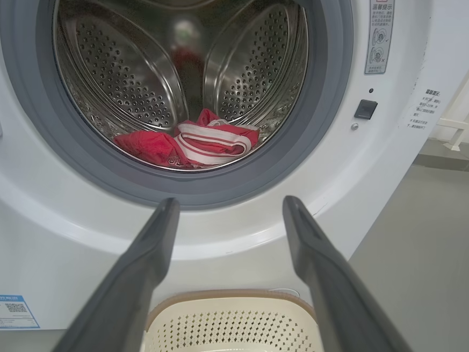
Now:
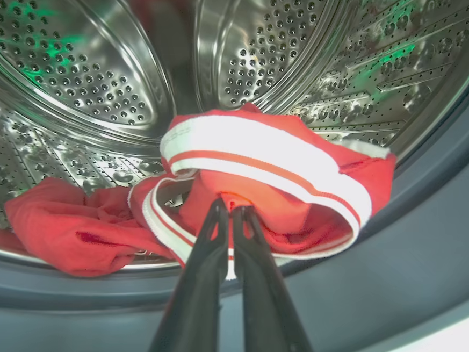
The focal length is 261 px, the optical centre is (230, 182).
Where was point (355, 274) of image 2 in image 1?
[271, 155]
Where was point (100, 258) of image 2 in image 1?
[171, 151]
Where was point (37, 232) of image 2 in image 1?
[149, 138]
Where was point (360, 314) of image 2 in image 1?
[270, 165]
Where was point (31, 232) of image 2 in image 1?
[146, 139]
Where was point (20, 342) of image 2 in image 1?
[142, 172]
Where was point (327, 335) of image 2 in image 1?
[258, 175]
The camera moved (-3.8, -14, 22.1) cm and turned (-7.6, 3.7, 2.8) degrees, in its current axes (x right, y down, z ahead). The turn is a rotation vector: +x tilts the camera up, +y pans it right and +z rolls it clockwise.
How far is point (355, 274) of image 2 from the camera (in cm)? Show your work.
In image 1: (271, 155)
Lens distortion: small
Corrected for the turn = (271, 155) rotated by (7.6, -3.7, -2.8) degrees = (252, 118)
Shift in y = 118 - 274 = -156 px
Pixels from centre = 118 - 182 = -64 px
Depth = (focal length * move down - pixels from centre * move ahead) / shift = (261 * (-14) - (-64) * 22.1) / (-156) = (-3654 - (-1414.4)) / (-156) = -2239.6 / (-156) = 14.4 cm
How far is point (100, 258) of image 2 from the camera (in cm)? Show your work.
In image 1: (171, 151)
Lens distortion: small
Corrected for the turn = (171, 151) rotated by (7.6, -3.7, -2.8) degrees = (149, 118)
Shift in y = 118 - 258 = -140 px
Pixels from centre = 118 - 182 = -64 px
Depth = (focal length * move down - pixels from centre * move ahead) / shift = (261 * (-14) - (-64) * 22.1) / (-140) = (-3654 - (-1414.4)) / (-140) = -2239.6 / (-140) = 16.0 cm
